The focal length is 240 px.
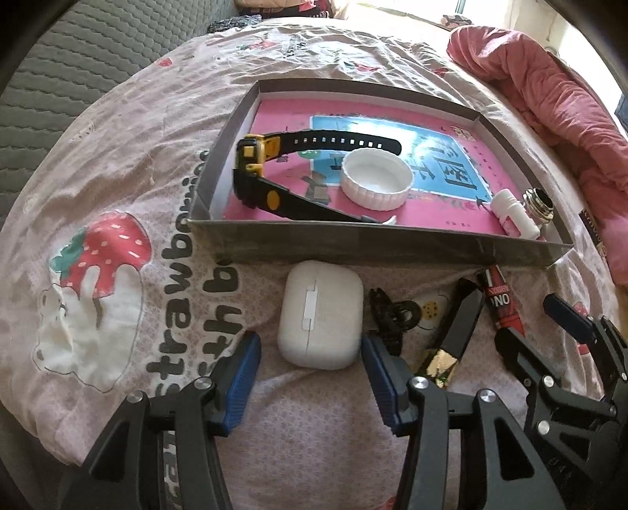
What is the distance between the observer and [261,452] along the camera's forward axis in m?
0.096

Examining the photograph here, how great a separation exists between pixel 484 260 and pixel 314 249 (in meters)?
0.120

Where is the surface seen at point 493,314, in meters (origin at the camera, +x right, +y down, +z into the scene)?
(0.130, 0.028, 0.135)

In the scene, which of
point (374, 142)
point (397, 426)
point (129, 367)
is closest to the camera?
point (397, 426)

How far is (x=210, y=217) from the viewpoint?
0.133 m

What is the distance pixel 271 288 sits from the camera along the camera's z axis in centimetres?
13.5

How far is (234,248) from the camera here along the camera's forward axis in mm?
127

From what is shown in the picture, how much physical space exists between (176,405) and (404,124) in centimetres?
30.2

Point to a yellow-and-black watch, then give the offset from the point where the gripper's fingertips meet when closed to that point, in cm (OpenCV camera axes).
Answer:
(249, 183), offset (-3.5, -8.6, -0.7)

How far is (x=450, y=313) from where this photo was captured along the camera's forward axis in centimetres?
12.7

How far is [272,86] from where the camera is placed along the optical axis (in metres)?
0.217

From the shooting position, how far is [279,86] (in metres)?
0.218

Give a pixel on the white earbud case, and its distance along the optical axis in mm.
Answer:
(320, 314), 116 mm

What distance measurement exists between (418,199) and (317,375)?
0.139 m

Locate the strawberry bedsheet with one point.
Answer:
(117, 165)

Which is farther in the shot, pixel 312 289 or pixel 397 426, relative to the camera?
pixel 312 289

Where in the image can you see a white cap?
[376, 179]

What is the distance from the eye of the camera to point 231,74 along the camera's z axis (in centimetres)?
27.5

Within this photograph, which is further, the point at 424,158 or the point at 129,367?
the point at 424,158

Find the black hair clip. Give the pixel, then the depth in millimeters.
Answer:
(390,314), 126 millimeters

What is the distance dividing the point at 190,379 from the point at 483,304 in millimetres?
193

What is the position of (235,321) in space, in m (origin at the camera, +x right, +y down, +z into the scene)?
(-0.042, 0.025, 0.124)
